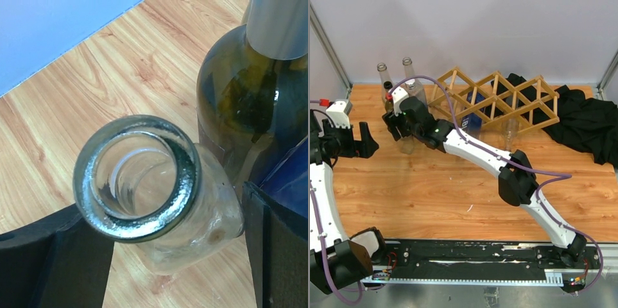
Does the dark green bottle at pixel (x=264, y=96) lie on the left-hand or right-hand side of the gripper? right
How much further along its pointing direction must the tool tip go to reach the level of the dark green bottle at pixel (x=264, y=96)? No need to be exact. 20 millimetres
